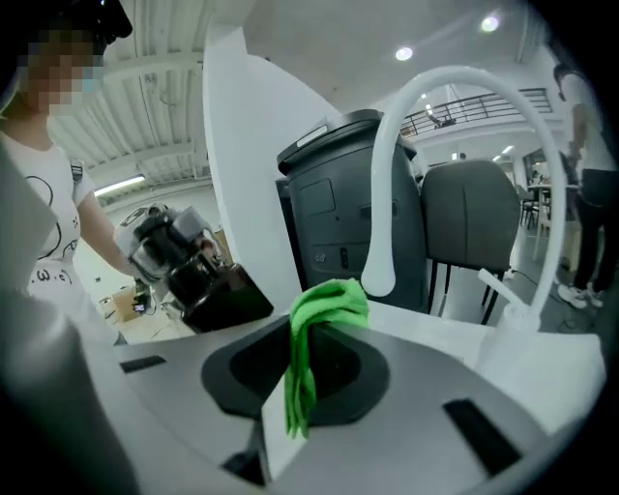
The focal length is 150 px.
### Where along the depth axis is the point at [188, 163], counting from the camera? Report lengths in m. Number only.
2.225

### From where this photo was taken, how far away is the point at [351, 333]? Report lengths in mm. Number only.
74

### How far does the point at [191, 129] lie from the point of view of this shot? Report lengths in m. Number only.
1.371

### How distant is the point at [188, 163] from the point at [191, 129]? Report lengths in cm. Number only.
113.4

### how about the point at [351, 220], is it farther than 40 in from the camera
no

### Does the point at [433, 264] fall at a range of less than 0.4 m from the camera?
no

